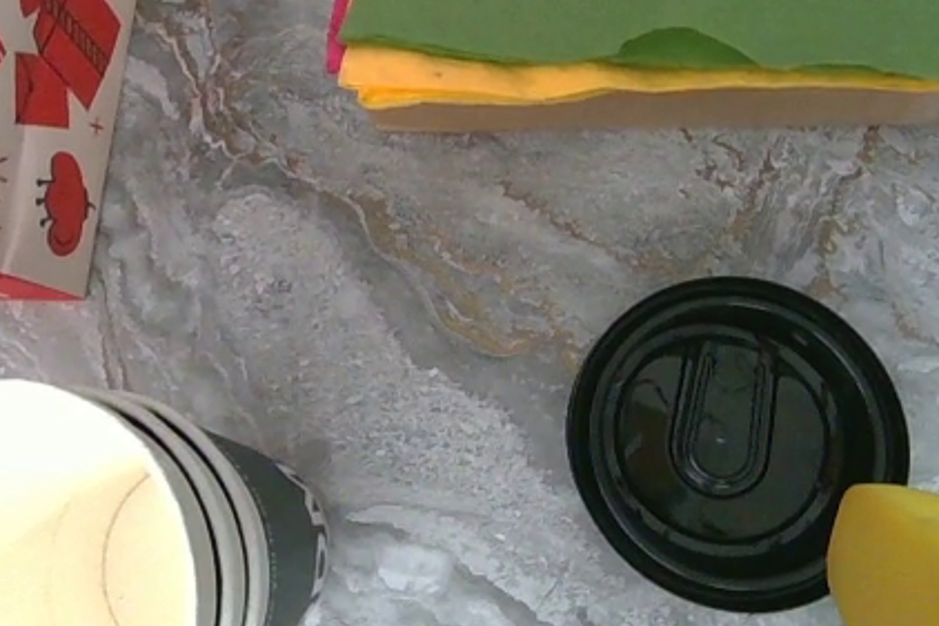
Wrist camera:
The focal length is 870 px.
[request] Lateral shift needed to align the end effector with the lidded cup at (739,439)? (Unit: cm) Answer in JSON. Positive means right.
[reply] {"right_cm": 10.0}
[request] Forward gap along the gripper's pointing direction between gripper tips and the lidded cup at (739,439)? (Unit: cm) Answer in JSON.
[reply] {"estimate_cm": 13.1}
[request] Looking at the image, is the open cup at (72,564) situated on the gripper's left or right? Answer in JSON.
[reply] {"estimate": "left"}
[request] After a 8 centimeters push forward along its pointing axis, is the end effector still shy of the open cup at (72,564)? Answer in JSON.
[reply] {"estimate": true}
